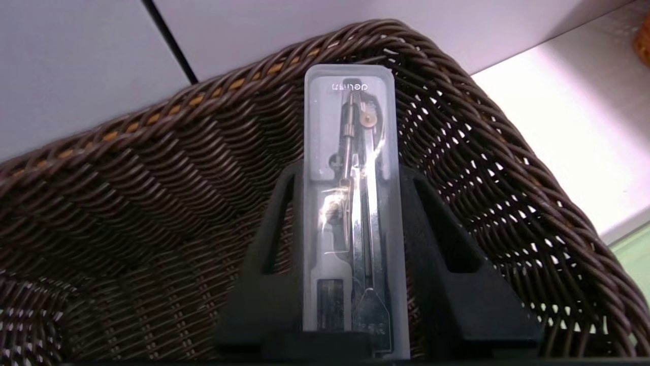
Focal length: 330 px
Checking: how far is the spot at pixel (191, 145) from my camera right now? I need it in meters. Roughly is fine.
0.17 m
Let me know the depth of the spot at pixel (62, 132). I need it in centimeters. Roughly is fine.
14 cm
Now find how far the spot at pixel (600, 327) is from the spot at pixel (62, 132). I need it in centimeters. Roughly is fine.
24 cm
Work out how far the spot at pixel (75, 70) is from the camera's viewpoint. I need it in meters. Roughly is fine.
0.12 m
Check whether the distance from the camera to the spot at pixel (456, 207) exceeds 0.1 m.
yes
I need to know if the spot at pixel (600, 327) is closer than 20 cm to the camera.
yes
